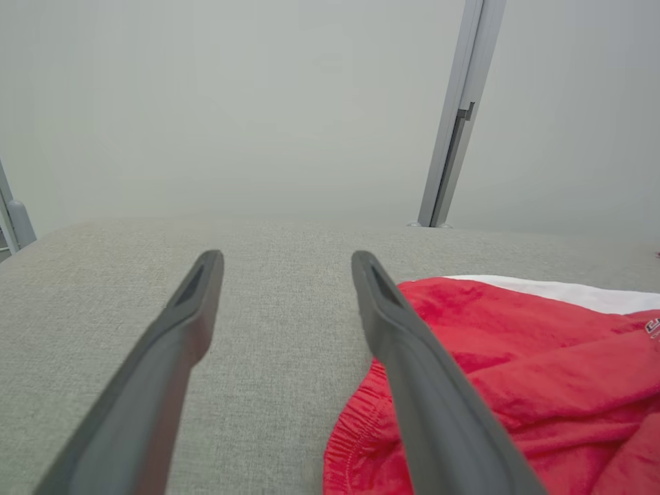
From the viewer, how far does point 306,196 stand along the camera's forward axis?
29.87 inches

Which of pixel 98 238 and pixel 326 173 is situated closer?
pixel 98 238

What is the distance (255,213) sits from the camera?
0.770 metres

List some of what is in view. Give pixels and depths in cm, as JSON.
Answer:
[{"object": "garment", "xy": [545, 384], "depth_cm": 20.5}]

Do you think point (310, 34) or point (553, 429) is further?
point (310, 34)

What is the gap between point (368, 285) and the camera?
3.55 inches

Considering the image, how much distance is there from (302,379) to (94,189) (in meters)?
0.767

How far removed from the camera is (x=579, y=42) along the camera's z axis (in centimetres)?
62.2

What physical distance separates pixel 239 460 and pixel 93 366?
129mm

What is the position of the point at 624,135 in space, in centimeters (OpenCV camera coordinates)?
(59.1, -22.6, 70.8)

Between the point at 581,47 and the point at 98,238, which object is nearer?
the point at 98,238

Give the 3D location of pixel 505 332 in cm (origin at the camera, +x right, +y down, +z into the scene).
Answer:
(13.5, 6.6, 27.5)

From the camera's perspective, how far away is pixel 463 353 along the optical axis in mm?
245

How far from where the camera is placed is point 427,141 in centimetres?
70.5

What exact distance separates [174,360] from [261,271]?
27.7 cm

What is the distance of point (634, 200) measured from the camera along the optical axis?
0.778 metres

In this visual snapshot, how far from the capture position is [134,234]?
41.3cm

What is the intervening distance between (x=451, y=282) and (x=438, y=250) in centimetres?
13.5
